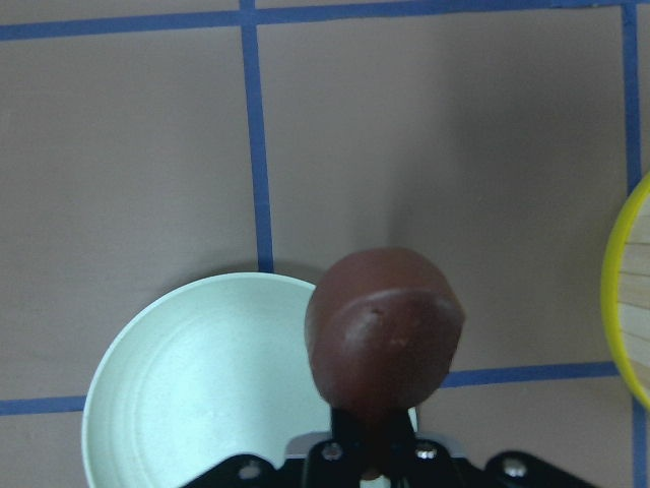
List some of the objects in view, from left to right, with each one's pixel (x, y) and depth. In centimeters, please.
1. light green plate: [214, 369]; 30.4 cm
2. yellow rimmed basket: [626, 271]; 28.4 cm

